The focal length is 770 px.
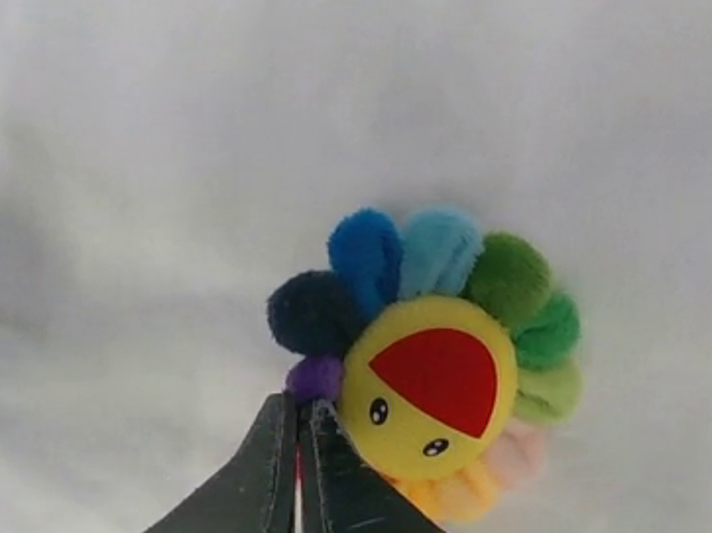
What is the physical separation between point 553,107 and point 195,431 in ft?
0.380

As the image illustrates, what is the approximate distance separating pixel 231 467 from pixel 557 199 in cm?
10.3

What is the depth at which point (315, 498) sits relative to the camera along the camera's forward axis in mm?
92

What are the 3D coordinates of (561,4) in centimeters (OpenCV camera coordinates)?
(4.5, -5.7, 17.6)

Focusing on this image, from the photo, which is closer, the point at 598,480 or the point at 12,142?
the point at 598,480

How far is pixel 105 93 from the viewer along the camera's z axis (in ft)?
0.656

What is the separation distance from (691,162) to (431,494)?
9.0 cm

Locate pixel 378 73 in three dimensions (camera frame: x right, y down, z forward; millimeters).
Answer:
(5, -45, 184)

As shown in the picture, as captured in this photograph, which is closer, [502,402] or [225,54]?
[502,402]

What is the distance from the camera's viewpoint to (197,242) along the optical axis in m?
0.193

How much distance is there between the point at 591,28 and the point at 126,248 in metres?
0.122

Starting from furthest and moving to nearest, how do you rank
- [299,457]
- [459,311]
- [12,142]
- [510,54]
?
[12,142] > [510,54] > [459,311] > [299,457]

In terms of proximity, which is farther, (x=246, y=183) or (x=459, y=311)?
(x=246, y=183)

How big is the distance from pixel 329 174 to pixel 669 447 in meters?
0.098

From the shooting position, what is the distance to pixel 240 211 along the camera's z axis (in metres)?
0.191

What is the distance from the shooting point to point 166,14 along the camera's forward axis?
197mm

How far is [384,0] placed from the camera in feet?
0.606

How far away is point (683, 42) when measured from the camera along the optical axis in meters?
0.171

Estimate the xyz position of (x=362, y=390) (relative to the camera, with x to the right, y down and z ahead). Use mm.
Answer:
(1, 25, 152)

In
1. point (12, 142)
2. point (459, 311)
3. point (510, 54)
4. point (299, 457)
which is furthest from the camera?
point (12, 142)

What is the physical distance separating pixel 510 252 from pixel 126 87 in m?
0.106

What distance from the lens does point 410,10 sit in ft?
0.602

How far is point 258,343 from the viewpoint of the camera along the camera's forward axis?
189mm
